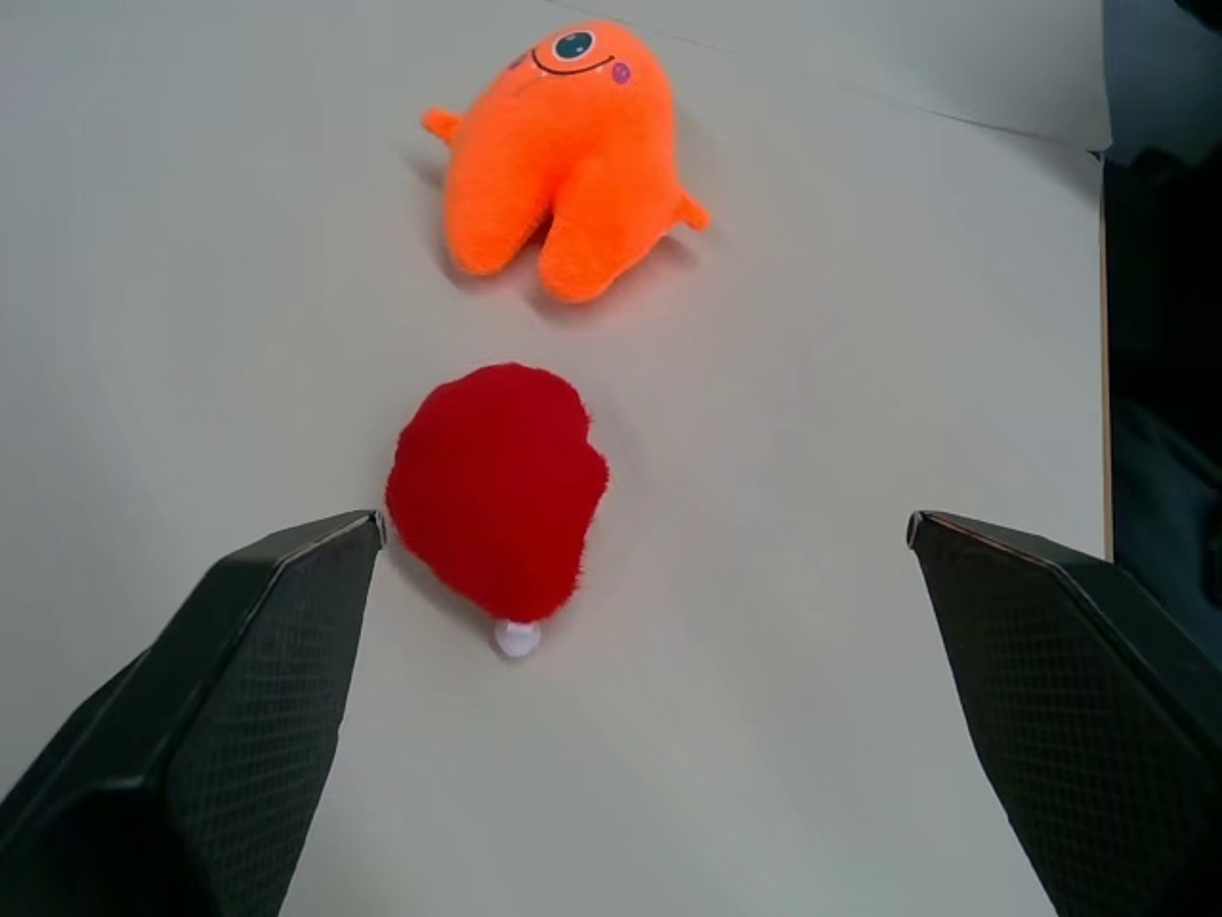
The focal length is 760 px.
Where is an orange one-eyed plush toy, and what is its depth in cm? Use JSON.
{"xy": [562, 153], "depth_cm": 27.3}
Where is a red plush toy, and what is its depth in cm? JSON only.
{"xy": [499, 488], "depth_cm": 21.2}
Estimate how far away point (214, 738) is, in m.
0.060
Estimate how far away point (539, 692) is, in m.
0.227
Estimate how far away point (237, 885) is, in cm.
6.4
